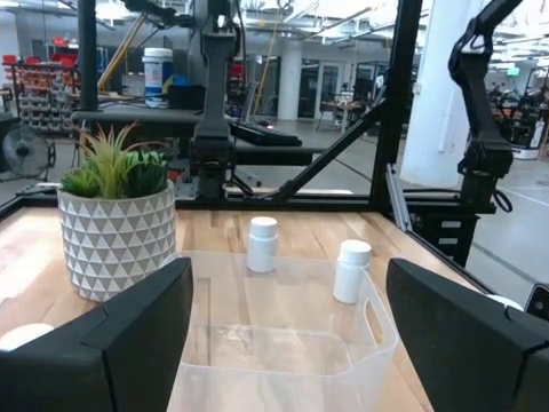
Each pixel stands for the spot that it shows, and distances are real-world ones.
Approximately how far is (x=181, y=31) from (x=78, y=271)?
1.310 meters

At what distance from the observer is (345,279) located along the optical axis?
1.393ft

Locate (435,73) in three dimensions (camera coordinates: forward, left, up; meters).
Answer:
(3.393, -1.442, 1.188)

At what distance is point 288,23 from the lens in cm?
406.6

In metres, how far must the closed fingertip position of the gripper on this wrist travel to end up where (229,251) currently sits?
0.514

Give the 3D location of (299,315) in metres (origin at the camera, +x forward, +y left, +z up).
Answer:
(0.408, -0.027, -0.120)

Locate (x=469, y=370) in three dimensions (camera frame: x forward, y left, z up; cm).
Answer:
(7.3, -3.8, -3.2)

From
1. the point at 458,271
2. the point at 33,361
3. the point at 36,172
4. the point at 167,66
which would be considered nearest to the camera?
the point at 33,361

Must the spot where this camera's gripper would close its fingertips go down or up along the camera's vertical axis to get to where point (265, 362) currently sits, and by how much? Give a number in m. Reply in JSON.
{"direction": "down", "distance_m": 0.122}

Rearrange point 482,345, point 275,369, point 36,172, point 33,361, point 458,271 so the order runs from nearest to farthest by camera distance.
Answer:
point 33,361, point 482,345, point 275,369, point 458,271, point 36,172

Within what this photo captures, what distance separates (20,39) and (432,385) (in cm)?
519.0

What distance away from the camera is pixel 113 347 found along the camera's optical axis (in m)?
0.059

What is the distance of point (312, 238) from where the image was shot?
673mm

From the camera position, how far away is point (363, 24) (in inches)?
162.60

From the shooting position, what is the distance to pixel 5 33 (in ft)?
12.962

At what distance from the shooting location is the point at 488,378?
68 millimetres

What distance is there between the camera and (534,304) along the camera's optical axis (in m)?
0.430

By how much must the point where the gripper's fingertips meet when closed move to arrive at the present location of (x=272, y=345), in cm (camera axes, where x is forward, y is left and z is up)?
(24.8, 0.7, -11.4)

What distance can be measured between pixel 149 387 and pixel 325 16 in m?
4.546

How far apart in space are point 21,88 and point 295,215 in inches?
162.15

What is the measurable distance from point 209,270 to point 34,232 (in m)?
0.370

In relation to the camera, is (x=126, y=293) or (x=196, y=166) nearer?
(x=126, y=293)

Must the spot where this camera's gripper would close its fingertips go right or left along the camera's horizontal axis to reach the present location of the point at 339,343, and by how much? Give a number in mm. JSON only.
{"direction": "right", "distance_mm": 59}

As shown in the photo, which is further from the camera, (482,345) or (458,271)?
(458,271)

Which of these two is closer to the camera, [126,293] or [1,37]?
[126,293]

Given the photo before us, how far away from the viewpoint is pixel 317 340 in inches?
14.67

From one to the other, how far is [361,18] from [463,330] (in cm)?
461.8
